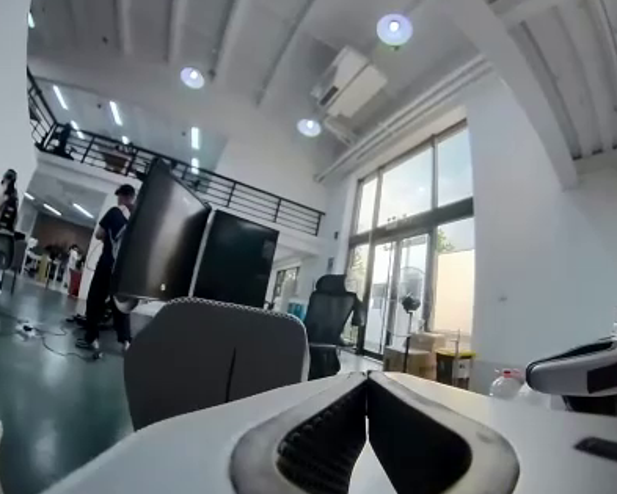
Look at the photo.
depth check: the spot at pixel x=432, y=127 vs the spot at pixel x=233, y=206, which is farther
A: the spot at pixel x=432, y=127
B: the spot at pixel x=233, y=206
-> B
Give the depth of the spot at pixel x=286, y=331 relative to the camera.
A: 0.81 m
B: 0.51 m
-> B
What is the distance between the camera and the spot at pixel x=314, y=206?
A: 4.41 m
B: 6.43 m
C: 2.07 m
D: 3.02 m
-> B
